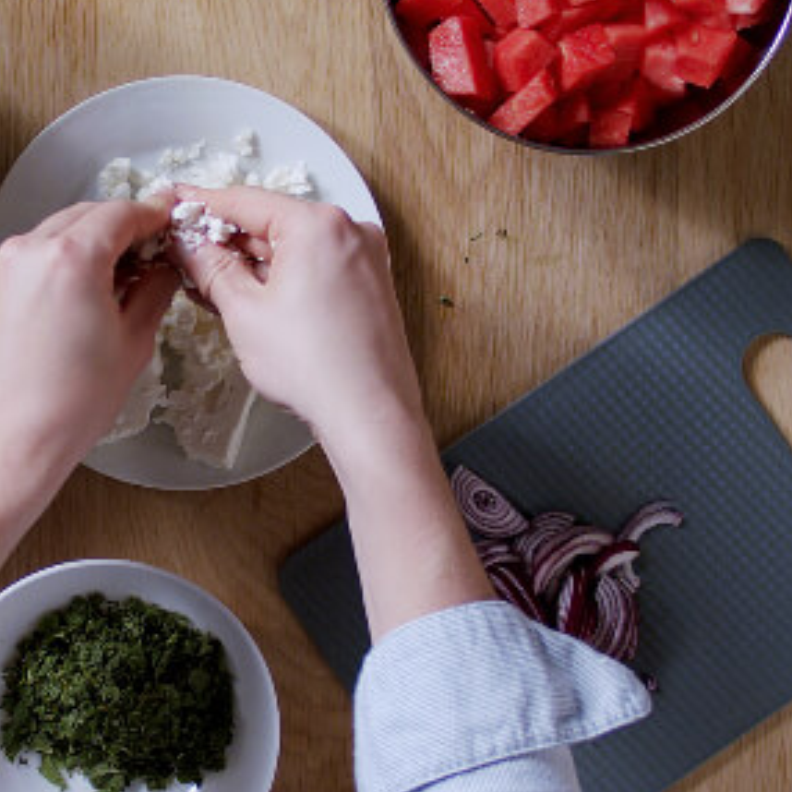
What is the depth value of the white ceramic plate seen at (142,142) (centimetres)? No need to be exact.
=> approximately 107cm
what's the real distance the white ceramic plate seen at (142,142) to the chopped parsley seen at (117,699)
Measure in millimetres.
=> approximately 270mm
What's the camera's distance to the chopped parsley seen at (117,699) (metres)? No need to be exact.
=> approximately 1.05m
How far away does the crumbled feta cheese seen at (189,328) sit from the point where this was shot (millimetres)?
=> approximately 1054mm
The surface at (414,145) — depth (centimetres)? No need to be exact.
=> approximately 109cm
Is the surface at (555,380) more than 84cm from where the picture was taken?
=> yes
